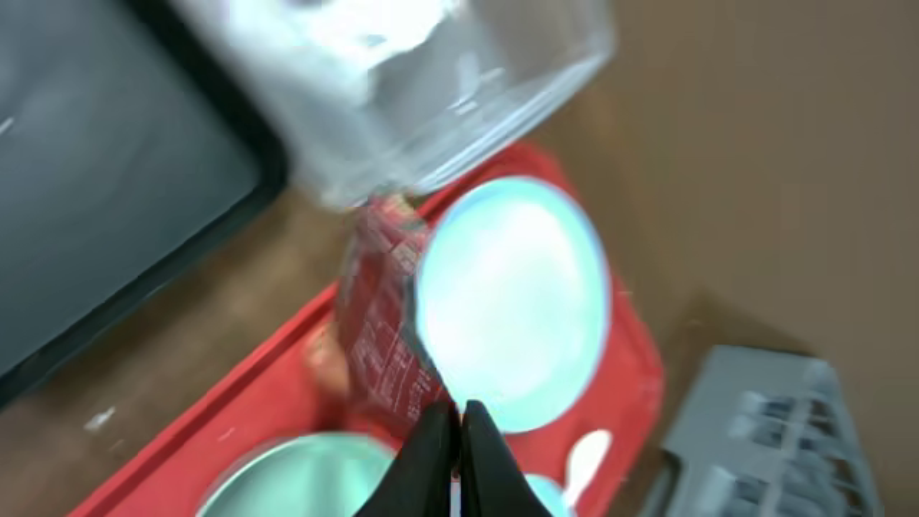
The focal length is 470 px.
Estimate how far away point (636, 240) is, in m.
0.465
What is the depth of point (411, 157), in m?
0.313
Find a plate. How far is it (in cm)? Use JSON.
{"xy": [511, 282], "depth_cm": 35.7}
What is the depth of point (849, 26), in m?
0.309
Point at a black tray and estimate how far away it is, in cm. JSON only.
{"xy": [180, 135], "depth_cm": 23.7}
